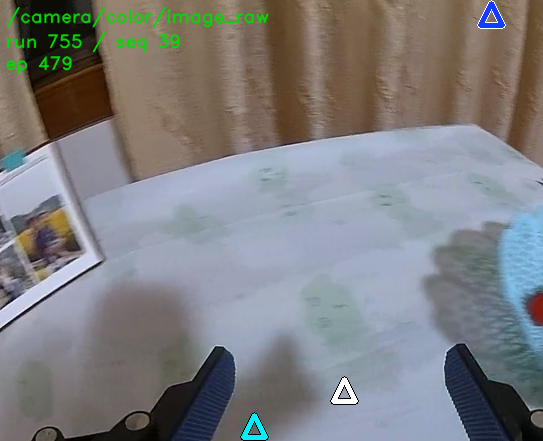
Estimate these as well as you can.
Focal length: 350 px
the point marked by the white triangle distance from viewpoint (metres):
0.205
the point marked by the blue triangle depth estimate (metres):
0.585
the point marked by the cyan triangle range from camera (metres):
0.195
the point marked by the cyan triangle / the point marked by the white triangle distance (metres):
0.064
